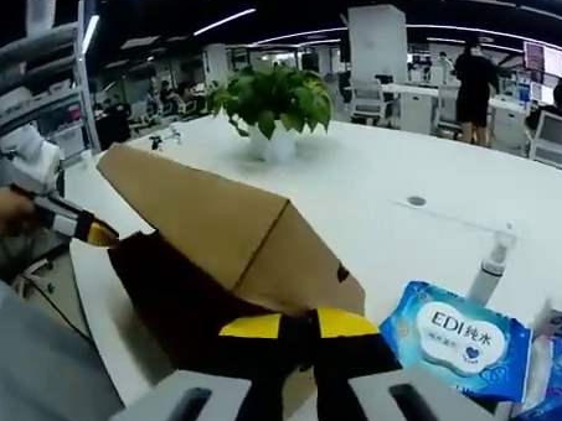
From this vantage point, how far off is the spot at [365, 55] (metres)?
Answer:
4.733 metres.
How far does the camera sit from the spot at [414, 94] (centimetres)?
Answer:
254.4 centimetres.
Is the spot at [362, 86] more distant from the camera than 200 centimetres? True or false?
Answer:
True.
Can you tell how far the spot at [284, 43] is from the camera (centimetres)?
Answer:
541.7 centimetres.
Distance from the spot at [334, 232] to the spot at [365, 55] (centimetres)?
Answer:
574.0 centimetres.
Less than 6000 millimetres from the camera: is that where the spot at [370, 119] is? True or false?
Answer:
True.
